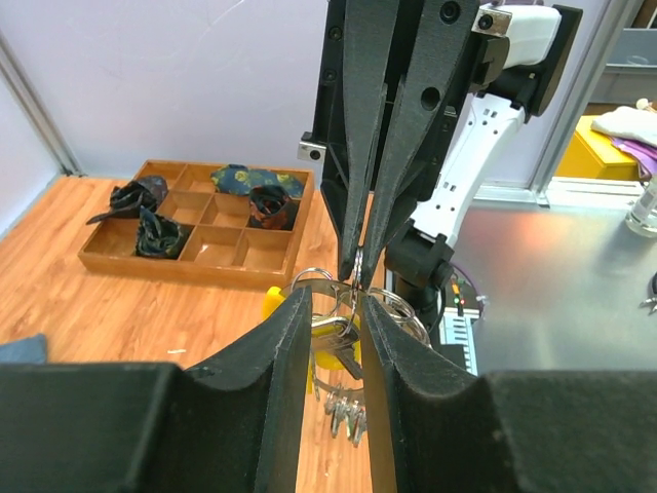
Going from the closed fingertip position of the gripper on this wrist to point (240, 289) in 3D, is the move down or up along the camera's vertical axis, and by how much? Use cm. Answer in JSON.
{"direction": "down", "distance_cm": 4.5}

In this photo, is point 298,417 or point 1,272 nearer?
point 298,417

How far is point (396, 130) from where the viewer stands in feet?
0.532

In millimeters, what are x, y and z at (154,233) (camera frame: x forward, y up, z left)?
(649, 27, 293)

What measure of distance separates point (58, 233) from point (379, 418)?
2.796 feet

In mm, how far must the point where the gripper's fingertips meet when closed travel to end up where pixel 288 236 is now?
533

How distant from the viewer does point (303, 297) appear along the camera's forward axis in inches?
5.34

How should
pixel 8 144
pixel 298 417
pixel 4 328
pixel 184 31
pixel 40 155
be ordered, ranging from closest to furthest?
pixel 298 417 → pixel 4 328 → pixel 184 31 → pixel 8 144 → pixel 40 155

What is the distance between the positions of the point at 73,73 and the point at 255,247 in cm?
48.7

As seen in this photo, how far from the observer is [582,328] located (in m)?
0.598

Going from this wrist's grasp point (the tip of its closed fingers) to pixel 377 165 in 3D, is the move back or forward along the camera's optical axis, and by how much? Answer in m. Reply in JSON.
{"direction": "forward", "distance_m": 0.022}

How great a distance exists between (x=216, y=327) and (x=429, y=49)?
536 mm

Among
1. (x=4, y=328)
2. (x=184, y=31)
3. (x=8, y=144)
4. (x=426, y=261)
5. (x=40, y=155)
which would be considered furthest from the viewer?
(x=40, y=155)

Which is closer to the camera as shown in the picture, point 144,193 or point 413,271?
point 413,271

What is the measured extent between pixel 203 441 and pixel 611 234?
86.2cm

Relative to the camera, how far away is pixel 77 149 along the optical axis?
88.0cm

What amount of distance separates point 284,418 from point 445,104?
157mm

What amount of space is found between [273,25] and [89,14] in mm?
317

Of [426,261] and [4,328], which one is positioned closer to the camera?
[426,261]

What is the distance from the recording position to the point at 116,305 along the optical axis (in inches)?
24.97

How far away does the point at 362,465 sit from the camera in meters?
0.475

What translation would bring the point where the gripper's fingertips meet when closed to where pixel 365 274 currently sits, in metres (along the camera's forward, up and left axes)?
(0.010, 0.009, -0.013)

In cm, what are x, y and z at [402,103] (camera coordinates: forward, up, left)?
(16.2, 5.9, -2.8)

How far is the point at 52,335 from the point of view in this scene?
599mm

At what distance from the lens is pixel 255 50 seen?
688 mm

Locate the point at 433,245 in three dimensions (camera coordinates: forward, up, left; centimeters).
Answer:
(51.1, 0.5, -12.6)

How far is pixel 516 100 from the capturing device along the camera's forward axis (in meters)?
0.489
